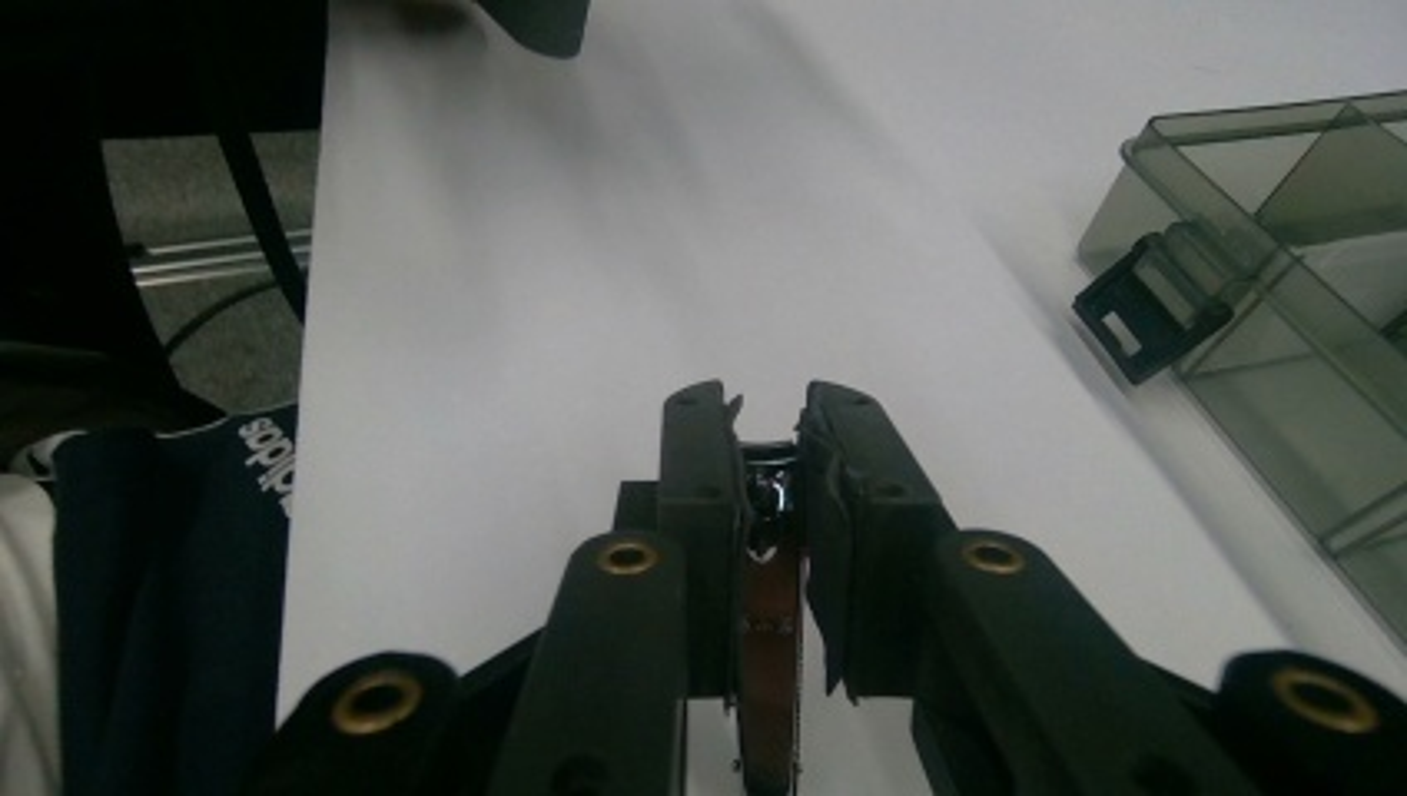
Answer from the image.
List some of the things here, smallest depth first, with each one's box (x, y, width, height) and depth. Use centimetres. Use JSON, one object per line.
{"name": "clear plastic box", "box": [1075, 93, 332, 550], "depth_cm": 15.0}
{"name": "navy adidas clothing", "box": [53, 408, 242, 388], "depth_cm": 22.1}

